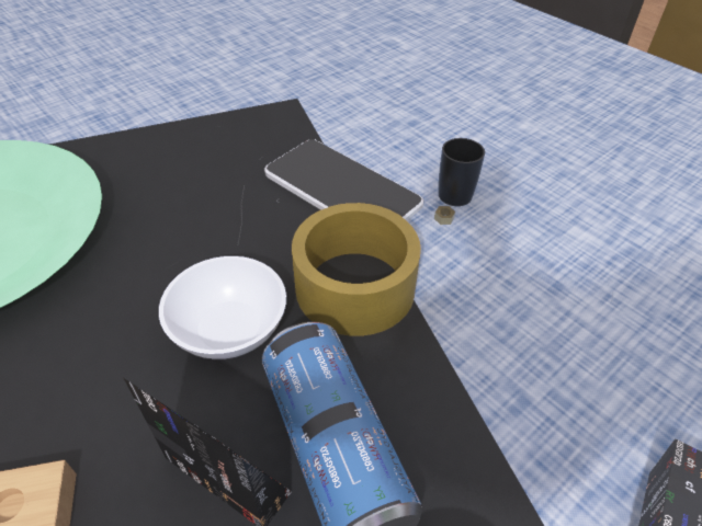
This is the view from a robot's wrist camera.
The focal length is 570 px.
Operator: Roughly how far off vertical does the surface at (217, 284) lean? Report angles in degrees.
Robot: 37
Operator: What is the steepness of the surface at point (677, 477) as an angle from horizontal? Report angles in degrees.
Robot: 12
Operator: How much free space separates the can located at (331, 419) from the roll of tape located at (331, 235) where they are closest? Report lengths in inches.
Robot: 0.8
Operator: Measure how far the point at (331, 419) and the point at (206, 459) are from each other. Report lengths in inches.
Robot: 2.8
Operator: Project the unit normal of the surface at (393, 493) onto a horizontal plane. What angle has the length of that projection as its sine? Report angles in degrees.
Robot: 23
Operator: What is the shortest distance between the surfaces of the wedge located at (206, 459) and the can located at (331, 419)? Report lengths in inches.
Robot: 0.5
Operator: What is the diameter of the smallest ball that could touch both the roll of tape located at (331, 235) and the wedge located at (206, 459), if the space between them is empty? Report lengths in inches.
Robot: 4.3
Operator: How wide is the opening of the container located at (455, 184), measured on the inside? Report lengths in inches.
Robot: 1.4
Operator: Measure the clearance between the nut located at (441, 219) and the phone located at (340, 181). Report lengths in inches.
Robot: 0.6
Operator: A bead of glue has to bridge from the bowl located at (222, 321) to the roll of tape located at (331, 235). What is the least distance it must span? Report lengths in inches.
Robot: 0.4
